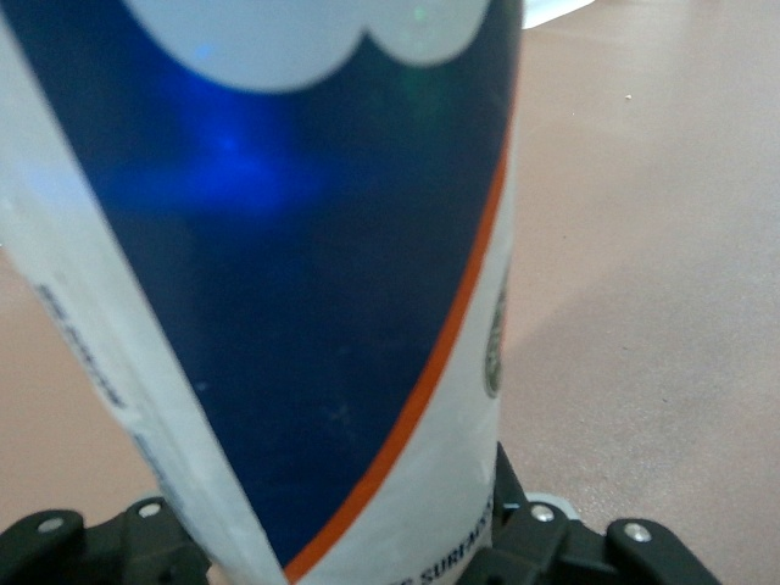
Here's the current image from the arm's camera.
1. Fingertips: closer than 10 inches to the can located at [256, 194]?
Yep.
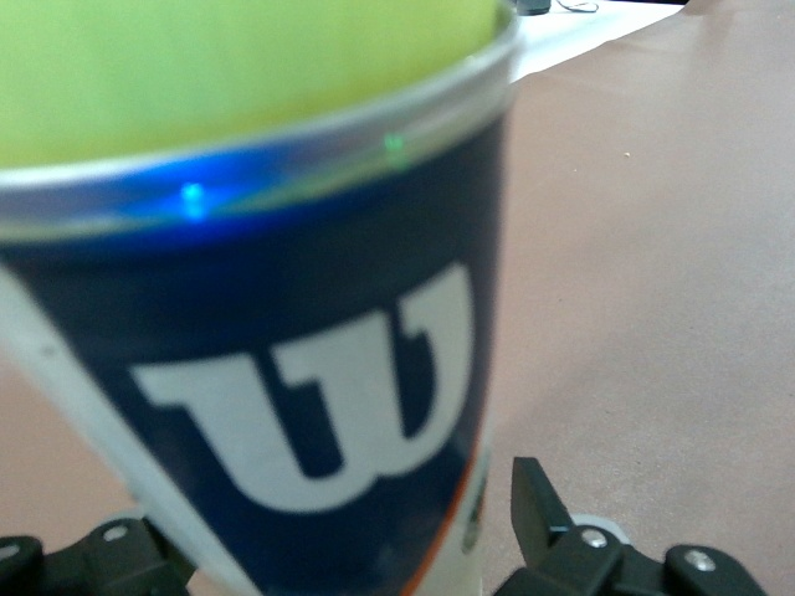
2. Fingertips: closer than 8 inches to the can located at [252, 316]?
Yep.
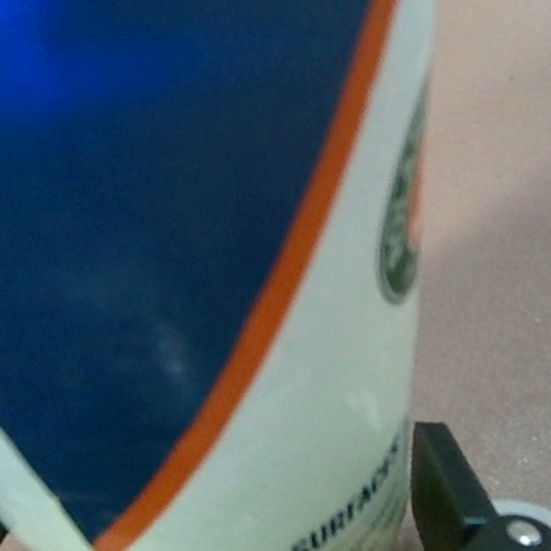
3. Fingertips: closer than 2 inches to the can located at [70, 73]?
Nope.
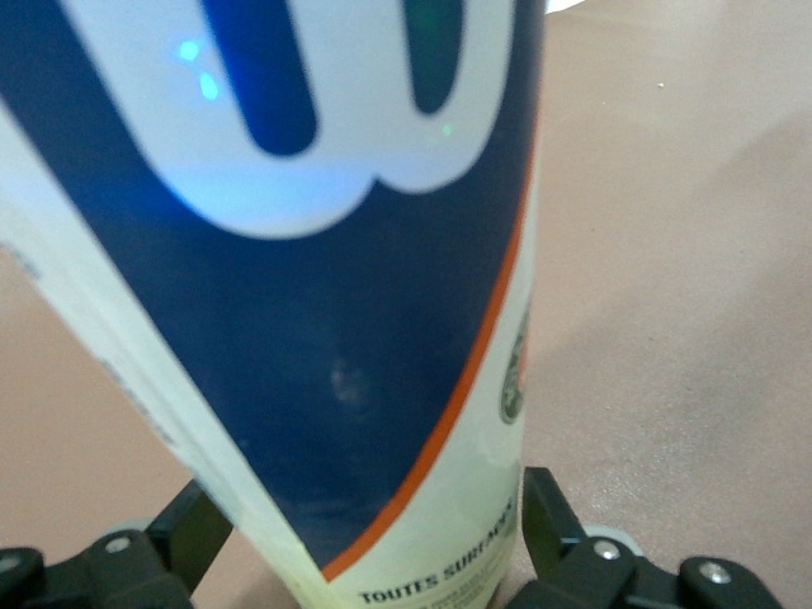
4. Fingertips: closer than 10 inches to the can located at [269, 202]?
Yep.
